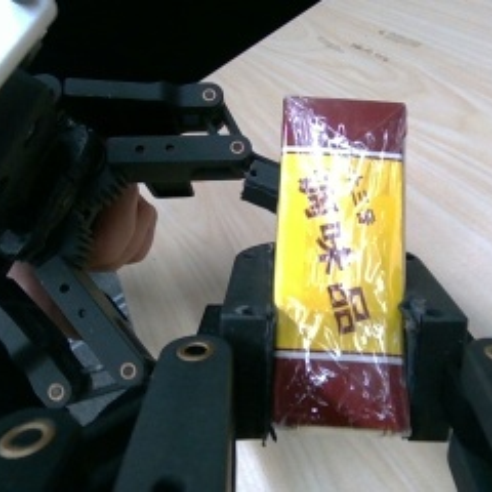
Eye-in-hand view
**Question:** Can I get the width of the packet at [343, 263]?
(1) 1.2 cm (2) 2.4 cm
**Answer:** 2

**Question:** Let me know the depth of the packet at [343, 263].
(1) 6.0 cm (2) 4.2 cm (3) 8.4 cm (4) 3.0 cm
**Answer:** 3

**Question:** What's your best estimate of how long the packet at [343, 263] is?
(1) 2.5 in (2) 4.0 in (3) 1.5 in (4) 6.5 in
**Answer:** 1

